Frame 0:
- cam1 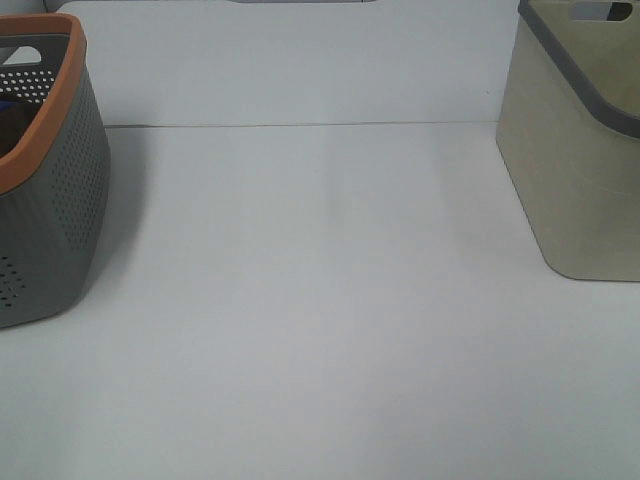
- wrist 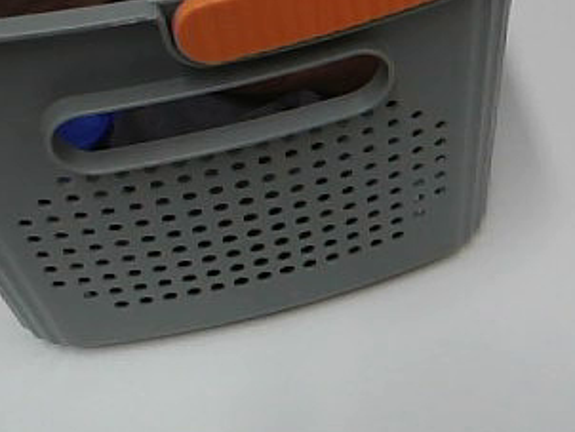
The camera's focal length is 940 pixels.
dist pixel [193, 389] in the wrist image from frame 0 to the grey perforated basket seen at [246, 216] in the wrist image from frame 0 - 9.0 centimetres
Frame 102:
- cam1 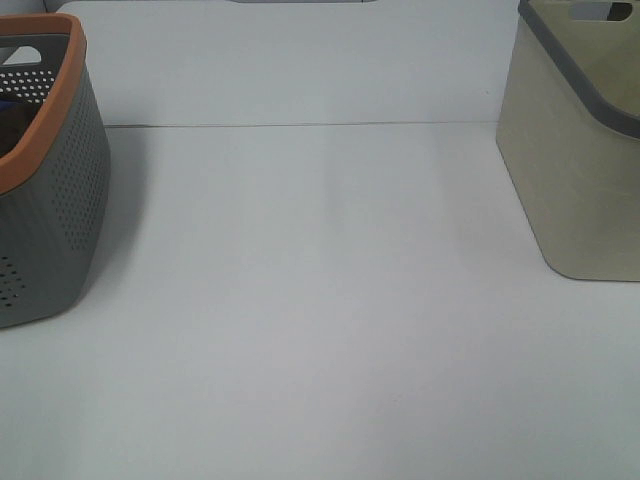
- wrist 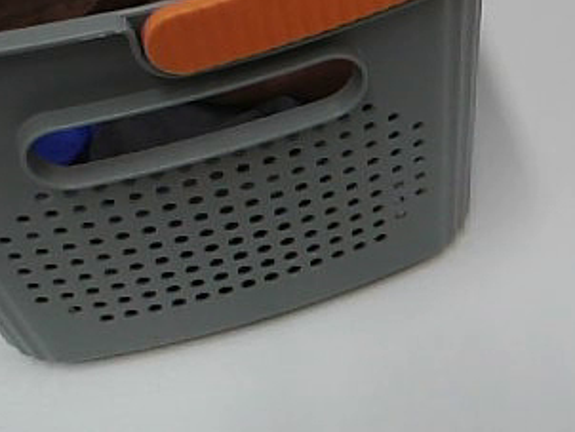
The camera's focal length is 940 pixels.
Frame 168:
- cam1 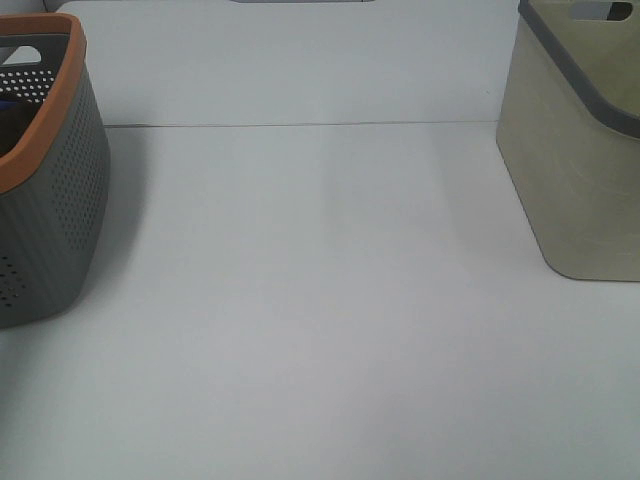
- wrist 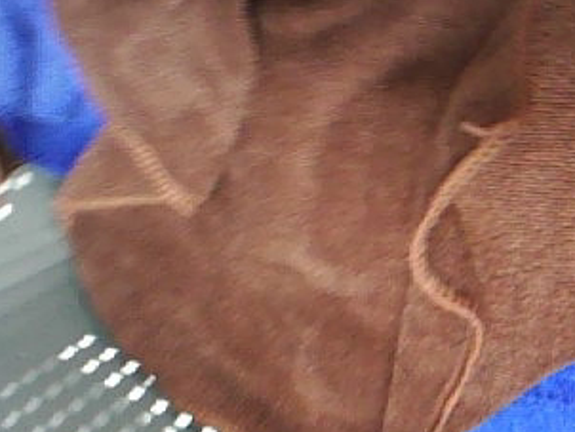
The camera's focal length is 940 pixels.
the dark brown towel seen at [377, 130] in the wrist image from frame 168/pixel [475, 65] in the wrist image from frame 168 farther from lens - the dark brown towel seen at [377, 130] in the wrist image from frame 168
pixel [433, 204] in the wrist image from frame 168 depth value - 22.2 centimetres
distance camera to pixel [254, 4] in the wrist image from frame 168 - 29.2 centimetres
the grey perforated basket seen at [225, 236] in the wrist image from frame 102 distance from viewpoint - 38.3 centimetres
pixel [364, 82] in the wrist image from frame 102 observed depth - 33.3 centimetres
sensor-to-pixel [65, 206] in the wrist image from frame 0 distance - 35.6 centimetres
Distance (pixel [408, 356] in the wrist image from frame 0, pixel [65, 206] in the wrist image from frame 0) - 16.4 centimetres
